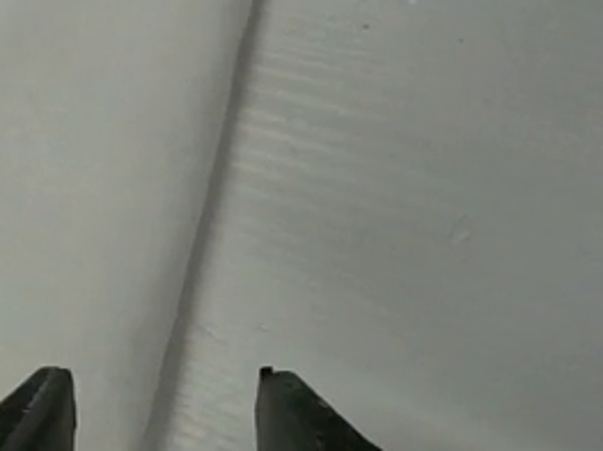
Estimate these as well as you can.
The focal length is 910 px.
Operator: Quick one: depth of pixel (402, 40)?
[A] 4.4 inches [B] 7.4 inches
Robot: [B] 7.4 inches
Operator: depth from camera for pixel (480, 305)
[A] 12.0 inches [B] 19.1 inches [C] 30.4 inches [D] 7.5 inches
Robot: [D] 7.5 inches
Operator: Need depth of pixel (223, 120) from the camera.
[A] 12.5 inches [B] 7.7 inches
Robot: [B] 7.7 inches
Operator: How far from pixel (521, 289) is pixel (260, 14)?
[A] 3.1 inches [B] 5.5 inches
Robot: [A] 3.1 inches
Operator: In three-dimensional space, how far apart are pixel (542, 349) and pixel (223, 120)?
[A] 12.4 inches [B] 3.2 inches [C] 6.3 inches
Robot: [B] 3.2 inches
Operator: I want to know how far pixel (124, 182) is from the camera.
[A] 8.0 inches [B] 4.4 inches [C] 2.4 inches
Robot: [A] 8.0 inches
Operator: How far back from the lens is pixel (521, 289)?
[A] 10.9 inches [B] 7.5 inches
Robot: [B] 7.5 inches
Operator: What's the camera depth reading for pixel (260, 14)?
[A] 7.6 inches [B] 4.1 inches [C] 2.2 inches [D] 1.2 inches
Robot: [A] 7.6 inches
